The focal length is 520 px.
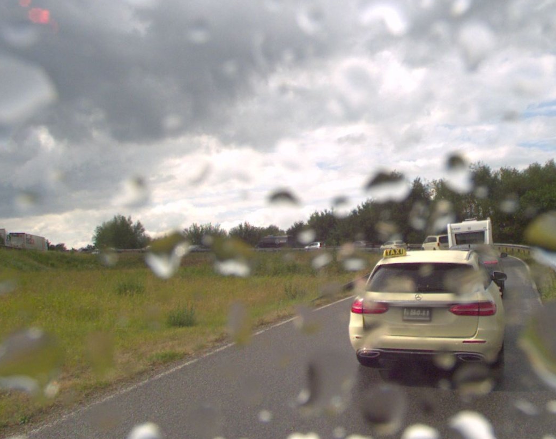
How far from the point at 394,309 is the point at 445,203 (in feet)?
216

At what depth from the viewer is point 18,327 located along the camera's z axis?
11408 millimetres

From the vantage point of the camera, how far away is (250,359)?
7.26 meters

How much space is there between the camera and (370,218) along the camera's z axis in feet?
259

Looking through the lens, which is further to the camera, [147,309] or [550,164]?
[550,164]

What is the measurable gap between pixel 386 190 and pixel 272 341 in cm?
6906

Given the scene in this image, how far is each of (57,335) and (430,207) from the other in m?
68.1

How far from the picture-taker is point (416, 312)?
556cm

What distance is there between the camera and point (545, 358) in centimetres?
638

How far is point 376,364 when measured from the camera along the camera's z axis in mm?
5631

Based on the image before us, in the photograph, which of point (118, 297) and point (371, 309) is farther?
point (118, 297)

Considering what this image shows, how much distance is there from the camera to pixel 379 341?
18.4ft

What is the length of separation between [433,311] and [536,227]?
227ft

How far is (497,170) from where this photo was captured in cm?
7373

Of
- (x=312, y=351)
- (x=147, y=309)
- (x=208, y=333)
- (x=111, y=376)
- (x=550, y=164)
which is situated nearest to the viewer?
(x=111, y=376)

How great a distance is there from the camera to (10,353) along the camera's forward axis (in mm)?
8869

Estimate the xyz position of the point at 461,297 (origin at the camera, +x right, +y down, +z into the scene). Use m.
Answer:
(2.00, 0.83, 5.40)

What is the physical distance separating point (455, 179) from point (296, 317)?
6304 centimetres

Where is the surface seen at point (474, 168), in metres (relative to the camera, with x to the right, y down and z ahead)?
(27.50, -6.98, 70.02)

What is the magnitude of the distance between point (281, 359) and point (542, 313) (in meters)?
6.42

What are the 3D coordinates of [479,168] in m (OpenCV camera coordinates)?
(28.23, -6.98, 70.14)

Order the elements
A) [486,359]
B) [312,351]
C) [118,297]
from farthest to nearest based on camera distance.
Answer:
[118,297]
[312,351]
[486,359]
